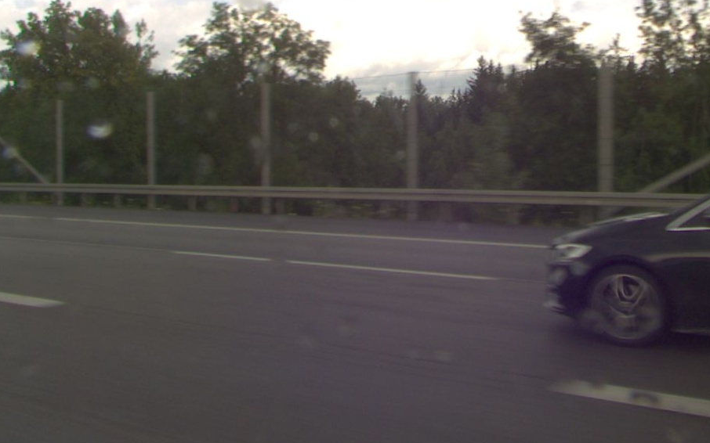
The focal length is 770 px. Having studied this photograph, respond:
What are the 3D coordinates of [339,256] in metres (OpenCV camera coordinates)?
(-0.22, 0.52, 12.38)

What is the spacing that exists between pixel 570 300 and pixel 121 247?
8.91 meters

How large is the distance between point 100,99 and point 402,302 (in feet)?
215

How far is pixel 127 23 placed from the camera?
264 ft

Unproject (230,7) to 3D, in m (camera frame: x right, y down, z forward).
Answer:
(-9.16, -15.37, 57.46)

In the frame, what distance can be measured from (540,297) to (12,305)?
18.6 feet

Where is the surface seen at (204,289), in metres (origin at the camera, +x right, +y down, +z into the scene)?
(-1.73, 0.76, 9.37)

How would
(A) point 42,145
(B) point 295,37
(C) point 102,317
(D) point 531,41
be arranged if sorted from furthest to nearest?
(A) point 42,145, (B) point 295,37, (D) point 531,41, (C) point 102,317

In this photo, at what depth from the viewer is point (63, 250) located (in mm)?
13975

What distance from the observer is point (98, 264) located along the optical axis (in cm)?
1198

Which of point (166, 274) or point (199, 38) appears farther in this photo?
point (199, 38)

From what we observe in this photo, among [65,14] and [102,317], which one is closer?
[102,317]

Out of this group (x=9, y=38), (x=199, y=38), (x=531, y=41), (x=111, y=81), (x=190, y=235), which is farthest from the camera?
(x=9, y=38)

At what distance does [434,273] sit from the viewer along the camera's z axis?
10375mm

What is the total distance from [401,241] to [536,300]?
6.60m

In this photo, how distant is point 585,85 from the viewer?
41.1 metres

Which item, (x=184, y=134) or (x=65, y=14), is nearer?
(x=184, y=134)

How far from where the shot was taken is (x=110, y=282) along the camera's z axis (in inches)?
398

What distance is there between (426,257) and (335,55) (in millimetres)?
47942

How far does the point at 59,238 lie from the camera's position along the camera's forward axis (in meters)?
16.2

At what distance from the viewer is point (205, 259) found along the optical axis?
12408 millimetres

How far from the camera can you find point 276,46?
2141 inches

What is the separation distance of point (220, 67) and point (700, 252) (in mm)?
53906
